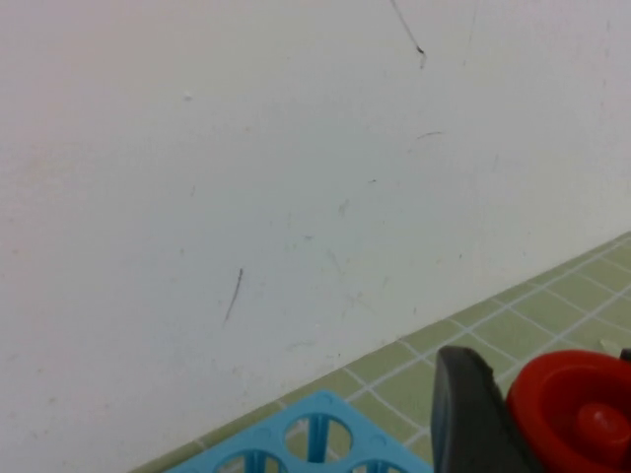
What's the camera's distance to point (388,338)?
roughly 38.2 cm
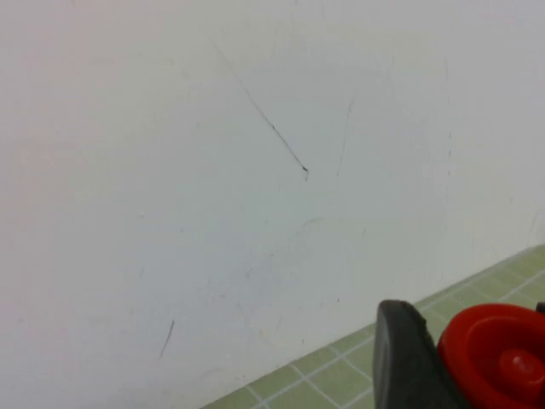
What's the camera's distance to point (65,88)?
roughly 24.9 cm
